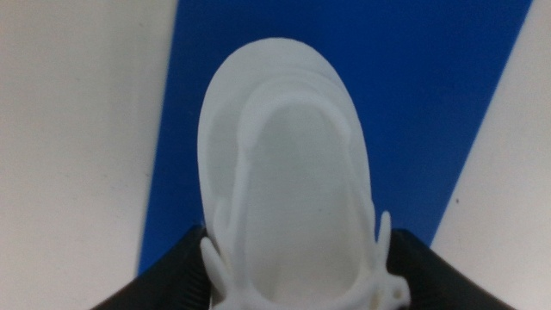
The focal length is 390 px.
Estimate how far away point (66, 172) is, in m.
0.137
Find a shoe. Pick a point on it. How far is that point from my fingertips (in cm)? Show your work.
Where the fingertips would meet: at (297, 257), depth ≈ 11.9 cm
Shoe: at (295, 257), depth ≈ 13.1 cm
Ahead = object depth - fingertip depth = 13.1 - 11.9 = 1.2 cm
Right of the fingertips ≈ 0.0 cm
Down from the fingertips ≈ 0.3 cm
Distance = √(ahead² + right² + down²) = √(1.2² + 0.0² + 0.3²) = 1.2 cm
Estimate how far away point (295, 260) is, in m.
0.131
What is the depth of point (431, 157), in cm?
13.0
